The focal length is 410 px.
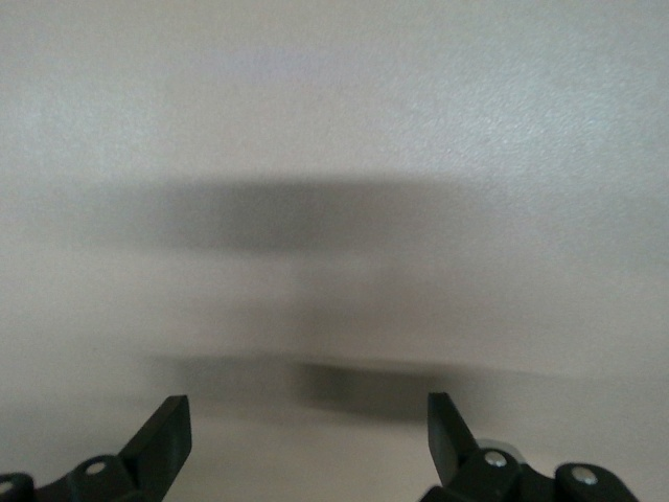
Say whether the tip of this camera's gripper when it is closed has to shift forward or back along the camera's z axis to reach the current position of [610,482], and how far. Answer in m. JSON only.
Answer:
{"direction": "back", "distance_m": 0.070}

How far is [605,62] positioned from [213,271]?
0.549ft

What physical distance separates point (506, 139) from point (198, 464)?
20.5 cm

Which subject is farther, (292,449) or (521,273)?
(292,449)

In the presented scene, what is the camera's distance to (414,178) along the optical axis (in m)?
0.15

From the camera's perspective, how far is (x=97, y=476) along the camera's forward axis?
0.326ft

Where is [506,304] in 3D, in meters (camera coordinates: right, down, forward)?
(0.066, 0.020, 0.158)

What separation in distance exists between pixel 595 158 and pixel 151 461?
17.6cm

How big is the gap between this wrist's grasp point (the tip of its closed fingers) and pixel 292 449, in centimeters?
4.3

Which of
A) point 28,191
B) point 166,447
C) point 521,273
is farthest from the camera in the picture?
point 28,191

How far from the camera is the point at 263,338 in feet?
0.59

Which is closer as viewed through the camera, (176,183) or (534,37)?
(534,37)

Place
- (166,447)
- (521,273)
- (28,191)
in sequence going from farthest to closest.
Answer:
(28,191), (521,273), (166,447)

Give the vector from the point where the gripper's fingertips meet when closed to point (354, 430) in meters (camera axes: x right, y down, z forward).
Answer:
(0.019, 0.020, 0.017)

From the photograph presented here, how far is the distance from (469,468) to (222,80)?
0.515 ft

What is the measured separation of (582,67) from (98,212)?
202mm

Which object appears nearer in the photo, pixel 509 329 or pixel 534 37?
pixel 534 37

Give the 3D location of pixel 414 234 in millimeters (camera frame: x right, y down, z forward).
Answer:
(30, -7, 159)

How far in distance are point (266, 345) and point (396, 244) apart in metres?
0.07

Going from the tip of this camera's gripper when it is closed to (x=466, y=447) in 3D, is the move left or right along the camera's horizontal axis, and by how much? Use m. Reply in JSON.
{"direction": "right", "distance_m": 0.048}

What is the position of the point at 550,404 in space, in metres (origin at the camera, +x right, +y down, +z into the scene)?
(0.087, 0.062, 0.163)

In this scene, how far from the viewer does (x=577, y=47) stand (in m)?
0.14

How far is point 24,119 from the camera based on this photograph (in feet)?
0.58

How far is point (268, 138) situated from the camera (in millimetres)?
161

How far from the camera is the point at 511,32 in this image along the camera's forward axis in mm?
138

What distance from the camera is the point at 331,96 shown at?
153 millimetres

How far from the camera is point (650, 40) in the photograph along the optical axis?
5.19 inches
